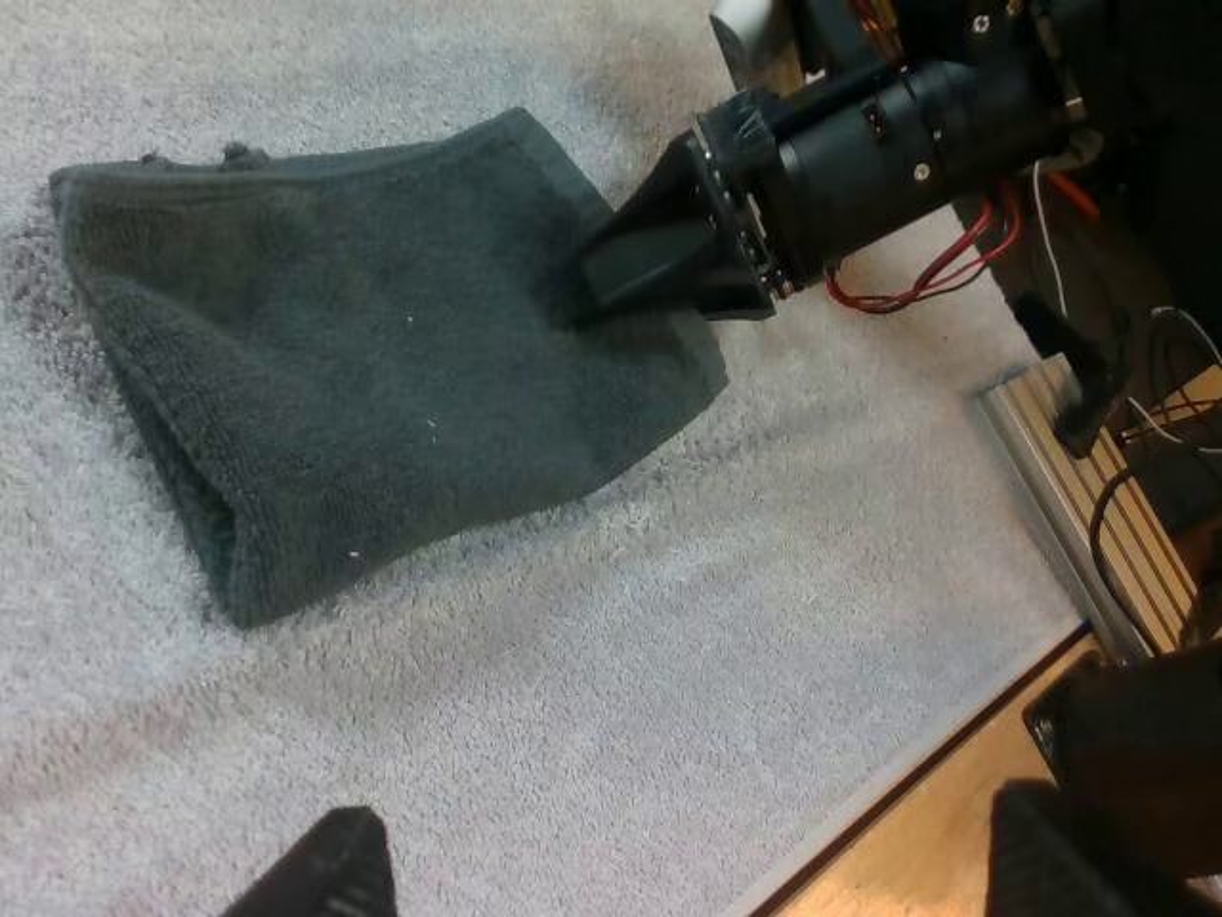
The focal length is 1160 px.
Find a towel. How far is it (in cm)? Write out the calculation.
Location: (382, 344)
Edges: (332, 156), (479, 524)
Size in pixels = sqrt((479 - 332)^2 + (524 - 156)^2) = 396 px
Real size ≈ 13.3 cm
Depth = focal length * real size / size in pixels = 1160 * 13.3 / 396 = 39.0 cm
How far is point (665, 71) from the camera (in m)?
0.519
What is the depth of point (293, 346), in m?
0.356
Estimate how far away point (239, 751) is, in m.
0.317
